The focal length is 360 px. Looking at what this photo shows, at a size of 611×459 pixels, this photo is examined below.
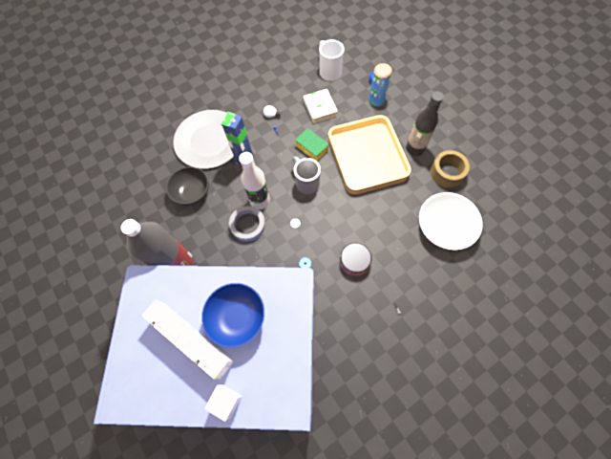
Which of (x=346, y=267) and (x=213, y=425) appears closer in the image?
(x=213, y=425)

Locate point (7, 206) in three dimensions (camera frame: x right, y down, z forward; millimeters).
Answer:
(-914, -72, 1118)

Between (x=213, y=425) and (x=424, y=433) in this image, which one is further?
(x=424, y=433)

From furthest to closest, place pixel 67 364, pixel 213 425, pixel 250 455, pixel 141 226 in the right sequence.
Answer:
pixel 67 364 → pixel 250 455 → pixel 141 226 → pixel 213 425

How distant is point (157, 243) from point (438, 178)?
791 mm

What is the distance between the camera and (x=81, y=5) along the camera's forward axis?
144.1cm

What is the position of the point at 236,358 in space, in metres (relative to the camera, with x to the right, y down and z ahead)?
(-0.142, 0.263, 0.748)

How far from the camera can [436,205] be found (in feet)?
3.46

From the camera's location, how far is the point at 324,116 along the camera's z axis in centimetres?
118.0

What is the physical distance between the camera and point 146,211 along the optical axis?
1096mm

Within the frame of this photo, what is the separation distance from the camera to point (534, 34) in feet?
4.30

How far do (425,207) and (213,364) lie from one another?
2.287 ft

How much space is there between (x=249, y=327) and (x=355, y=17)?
120.7 cm

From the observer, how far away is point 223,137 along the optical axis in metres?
1.18

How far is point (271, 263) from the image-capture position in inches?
40.33

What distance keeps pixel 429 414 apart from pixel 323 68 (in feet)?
3.50

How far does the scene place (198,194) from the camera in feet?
3.63
